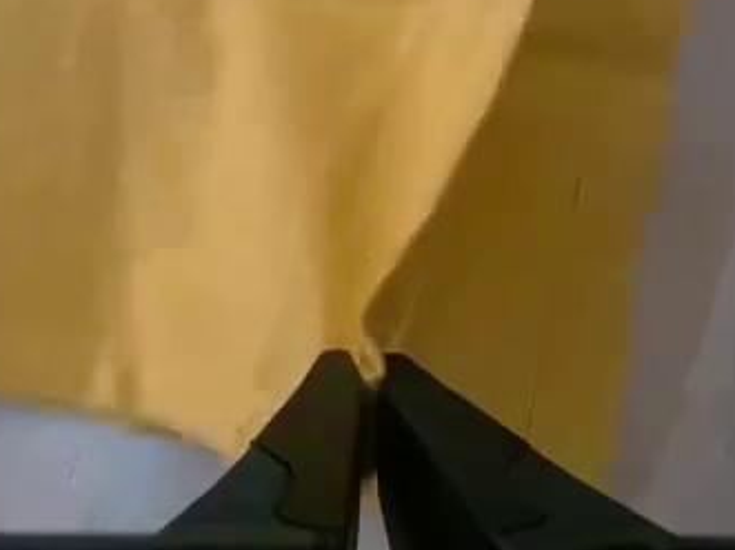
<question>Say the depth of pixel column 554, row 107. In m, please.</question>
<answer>0.178</answer>
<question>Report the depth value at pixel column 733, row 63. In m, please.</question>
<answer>0.181</answer>
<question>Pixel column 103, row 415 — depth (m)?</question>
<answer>0.173</answer>
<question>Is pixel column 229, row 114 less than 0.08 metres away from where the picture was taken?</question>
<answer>No.</answer>
